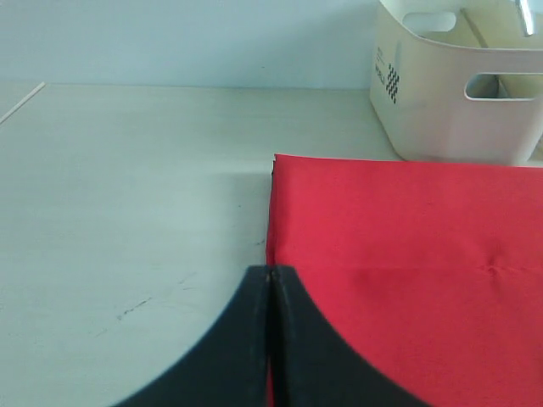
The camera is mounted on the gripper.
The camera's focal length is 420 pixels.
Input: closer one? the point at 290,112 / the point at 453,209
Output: The point at 453,209
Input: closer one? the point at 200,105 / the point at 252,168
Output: The point at 252,168
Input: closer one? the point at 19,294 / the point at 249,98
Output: The point at 19,294
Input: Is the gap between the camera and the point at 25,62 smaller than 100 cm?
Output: Yes
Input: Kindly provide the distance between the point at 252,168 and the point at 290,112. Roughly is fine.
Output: Approximately 15 cm
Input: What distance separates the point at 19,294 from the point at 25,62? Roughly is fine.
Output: Approximately 44 cm
